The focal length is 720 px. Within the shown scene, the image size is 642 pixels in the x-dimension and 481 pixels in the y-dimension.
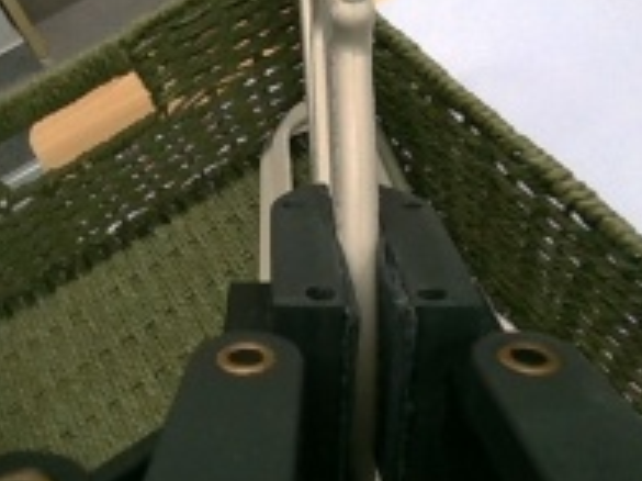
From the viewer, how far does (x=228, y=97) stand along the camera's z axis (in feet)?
1.223

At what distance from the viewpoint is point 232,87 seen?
37.0cm

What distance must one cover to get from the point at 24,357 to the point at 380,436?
322 mm

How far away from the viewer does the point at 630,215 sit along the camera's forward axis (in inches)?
14.14

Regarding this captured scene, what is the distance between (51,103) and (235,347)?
10.67 inches

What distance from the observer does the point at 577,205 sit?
0.750 feet

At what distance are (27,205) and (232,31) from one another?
133mm

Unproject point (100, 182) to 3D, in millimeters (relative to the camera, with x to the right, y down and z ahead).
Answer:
(-114, -30, 360)

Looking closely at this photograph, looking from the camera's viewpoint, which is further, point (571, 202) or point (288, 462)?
point (571, 202)

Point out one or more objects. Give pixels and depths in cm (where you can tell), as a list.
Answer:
- hanger (340, 57)
- basket (120, 317): 36.6 cm
- wooden handle (83, 120)

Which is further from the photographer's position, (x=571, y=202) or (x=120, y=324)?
(x=120, y=324)

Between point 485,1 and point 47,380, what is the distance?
0.347 m

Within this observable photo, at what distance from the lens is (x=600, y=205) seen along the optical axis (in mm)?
224

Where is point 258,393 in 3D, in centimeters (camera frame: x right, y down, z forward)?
(-0.6, 1.4, 6.7)

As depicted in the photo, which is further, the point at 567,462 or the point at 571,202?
the point at 571,202

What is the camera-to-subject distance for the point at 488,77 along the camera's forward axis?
424mm

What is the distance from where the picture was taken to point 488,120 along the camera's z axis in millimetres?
250

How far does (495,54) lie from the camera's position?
1.419 ft
